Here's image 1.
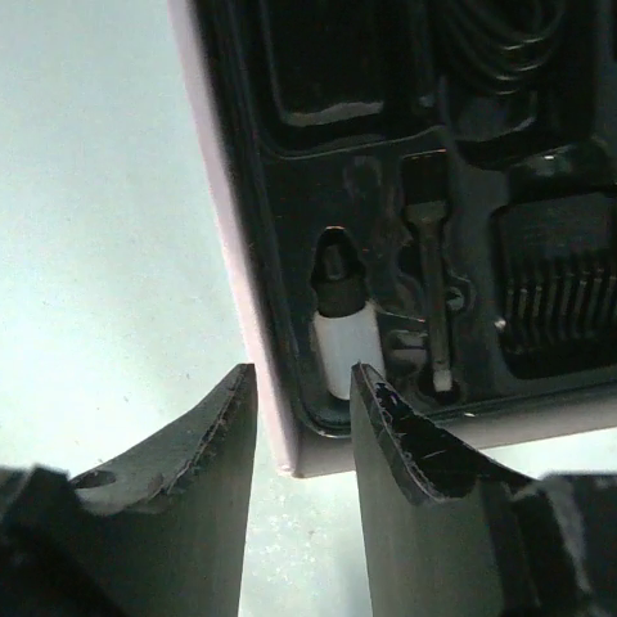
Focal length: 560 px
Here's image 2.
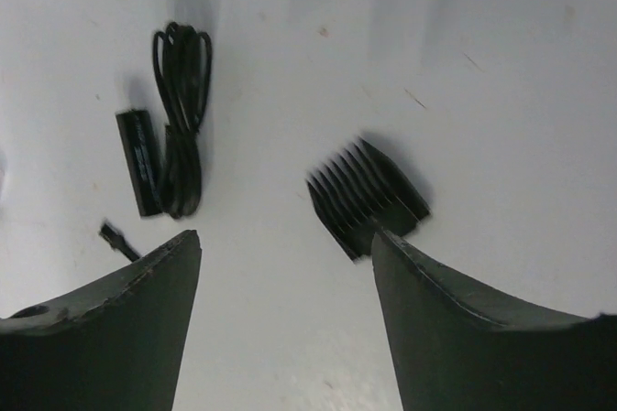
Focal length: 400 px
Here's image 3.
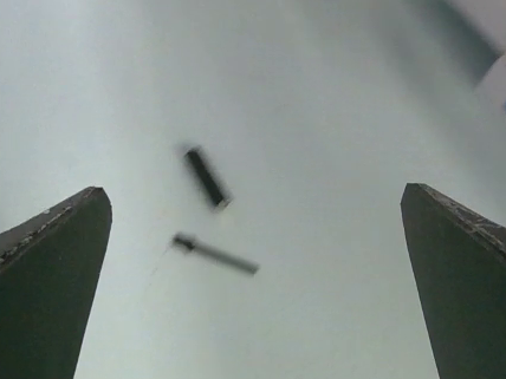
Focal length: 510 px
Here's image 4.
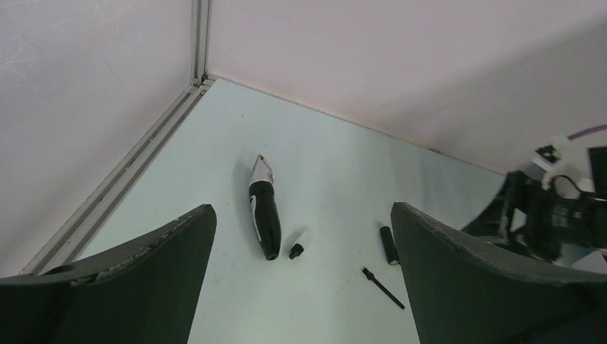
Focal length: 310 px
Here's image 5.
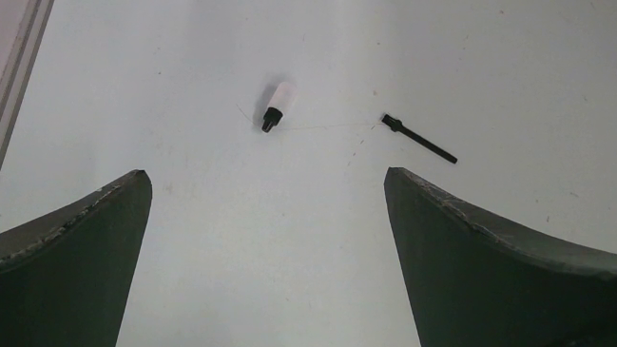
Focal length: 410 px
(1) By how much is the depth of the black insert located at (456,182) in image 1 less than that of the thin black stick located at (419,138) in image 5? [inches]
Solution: 9.1 in
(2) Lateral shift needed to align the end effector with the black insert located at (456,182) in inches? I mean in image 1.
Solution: 1.8 in right
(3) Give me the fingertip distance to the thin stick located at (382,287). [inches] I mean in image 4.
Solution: Around 14.8 in
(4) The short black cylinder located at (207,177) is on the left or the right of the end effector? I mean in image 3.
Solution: Left
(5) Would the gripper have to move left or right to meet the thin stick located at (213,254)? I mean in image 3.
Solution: Left
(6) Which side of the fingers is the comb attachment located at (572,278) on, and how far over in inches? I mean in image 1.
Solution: 3.6 in right
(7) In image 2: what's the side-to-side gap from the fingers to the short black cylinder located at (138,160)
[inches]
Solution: 3.4 in left
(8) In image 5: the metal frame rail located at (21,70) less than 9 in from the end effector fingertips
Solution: No
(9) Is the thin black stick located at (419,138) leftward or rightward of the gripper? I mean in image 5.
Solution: Right
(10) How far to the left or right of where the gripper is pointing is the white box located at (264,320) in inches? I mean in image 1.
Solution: 0.5 in left
